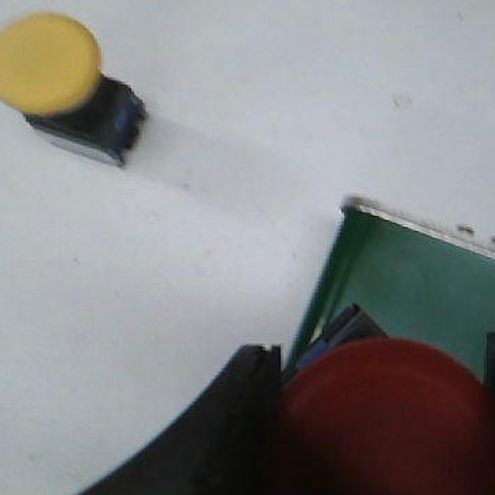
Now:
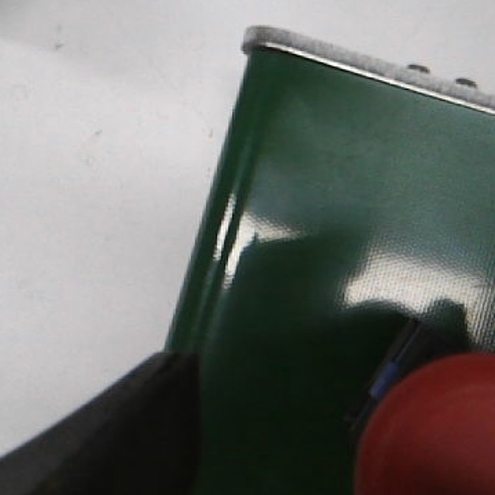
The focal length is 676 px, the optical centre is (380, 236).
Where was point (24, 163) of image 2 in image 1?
[150, 273]
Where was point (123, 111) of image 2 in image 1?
[230, 237]
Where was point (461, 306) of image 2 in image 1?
hidden
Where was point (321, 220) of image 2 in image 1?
[390, 335]
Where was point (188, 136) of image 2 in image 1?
[277, 260]
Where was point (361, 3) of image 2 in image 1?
[417, 168]
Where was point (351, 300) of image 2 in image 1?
hidden
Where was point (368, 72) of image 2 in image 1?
[432, 232]
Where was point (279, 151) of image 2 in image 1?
[364, 282]
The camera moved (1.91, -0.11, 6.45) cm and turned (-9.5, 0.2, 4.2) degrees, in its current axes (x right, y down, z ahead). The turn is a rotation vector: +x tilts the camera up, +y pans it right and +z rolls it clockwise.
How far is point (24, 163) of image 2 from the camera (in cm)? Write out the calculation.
Match in image 1: (150, 273)
Lens distortion: small
With the camera's turn undone = (150, 273) rotated by (9.5, -0.2, -4.2) degrees = (146, 178)
Shift in x = 146 - 24 = 122 px
Pixels from centre = 146 - 380 = -234 px
Depth = (focal length · move right - pixels from centre · move ahead) / shift = (676 · 1.91 - (-234) · 6.45) / 122 = (1291.16 - (-1509.3)) / 122 = 2800.46 / 122 = 23.0 cm
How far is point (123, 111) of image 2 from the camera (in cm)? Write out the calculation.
Match in image 1: (230, 237)
Lens distortion: small
With the camera's turn undone = (230, 237) rotated by (9.5, -0.2, -4.2) degrees = (222, 135)
Shift in x = 222 - 123 = 99 px
Pixels from centre = 222 - 380 = -158 px
Depth = (focal length · move right - pixels from centre · move ahead) / shift = (676 · 1.91 - (-158) · 6.45) / 99 = (1291.16 - (-1019.1)) / 99 = 2310.26 / 99 = 23.3 cm
